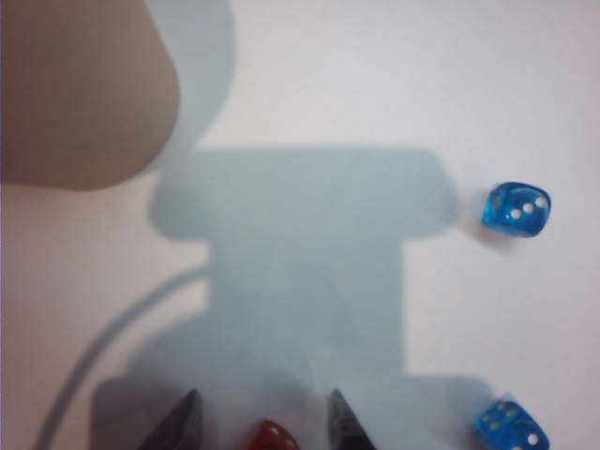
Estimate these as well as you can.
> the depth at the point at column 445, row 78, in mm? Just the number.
124
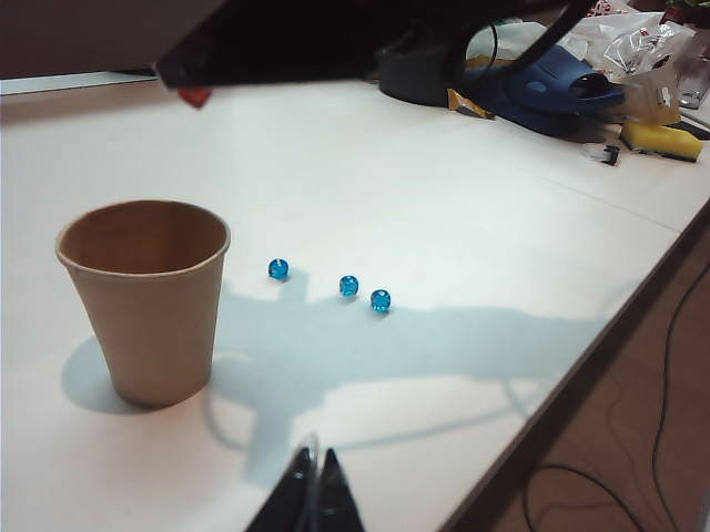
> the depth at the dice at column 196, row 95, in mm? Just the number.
207
